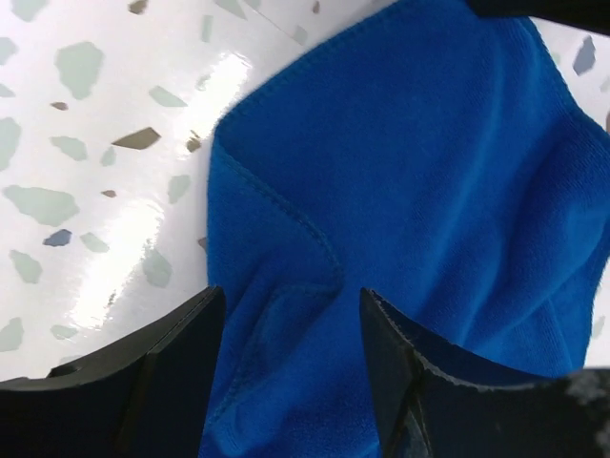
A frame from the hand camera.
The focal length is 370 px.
Looking through the camera, point (176,261) is about 0.169 m away.
Looking through the camera, point (273,360) is about 0.182 m away.
Looking through the camera, point (237,185) is about 0.164 m away.
